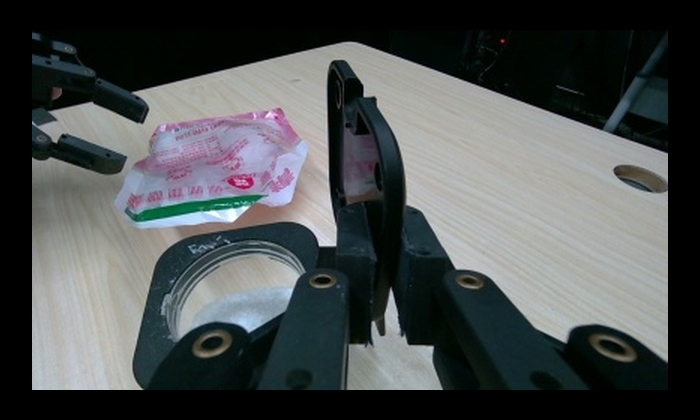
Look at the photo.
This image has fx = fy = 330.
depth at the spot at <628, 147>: 39 centimeters.
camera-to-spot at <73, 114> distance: 41 centimeters.
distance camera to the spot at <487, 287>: 7 centimeters.
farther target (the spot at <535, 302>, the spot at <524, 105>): The spot at <524, 105>.
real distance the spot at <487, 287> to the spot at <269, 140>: 25 centimeters.
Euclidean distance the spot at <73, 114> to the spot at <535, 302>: 55 centimeters.
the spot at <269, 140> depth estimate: 29 centimeters.
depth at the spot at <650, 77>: 124 centimeters.
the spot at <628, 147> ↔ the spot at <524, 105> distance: 14 centimeters.
